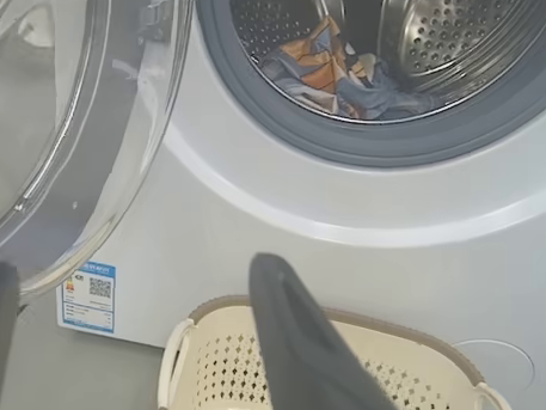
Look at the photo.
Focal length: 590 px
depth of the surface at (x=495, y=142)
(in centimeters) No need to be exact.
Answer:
Roughly 55 cm.
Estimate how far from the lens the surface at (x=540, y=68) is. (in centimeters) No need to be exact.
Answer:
Roughly 51 cm.
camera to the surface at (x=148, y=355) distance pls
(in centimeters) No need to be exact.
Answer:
Roughly 70 cm.
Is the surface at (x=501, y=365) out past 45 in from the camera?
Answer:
No.
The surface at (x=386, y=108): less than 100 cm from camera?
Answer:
Yes.
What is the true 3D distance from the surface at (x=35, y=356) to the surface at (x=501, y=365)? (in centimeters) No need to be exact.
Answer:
Roughly 51 cm.
